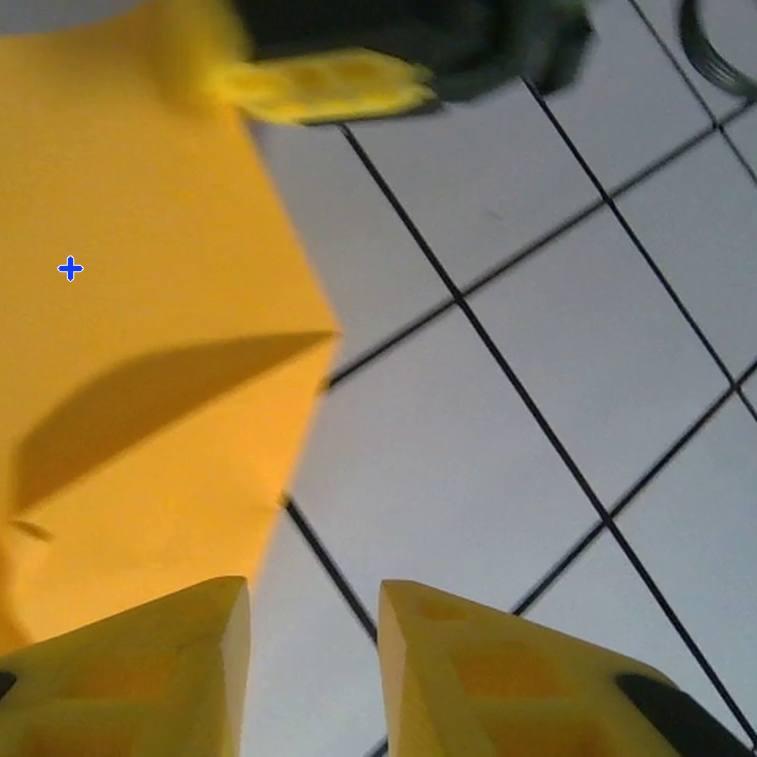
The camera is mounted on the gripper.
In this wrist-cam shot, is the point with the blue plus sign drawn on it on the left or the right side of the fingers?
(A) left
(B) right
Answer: A
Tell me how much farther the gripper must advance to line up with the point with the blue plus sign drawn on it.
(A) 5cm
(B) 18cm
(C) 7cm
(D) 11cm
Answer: C
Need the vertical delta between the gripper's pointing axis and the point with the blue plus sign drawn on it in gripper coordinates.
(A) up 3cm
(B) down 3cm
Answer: A
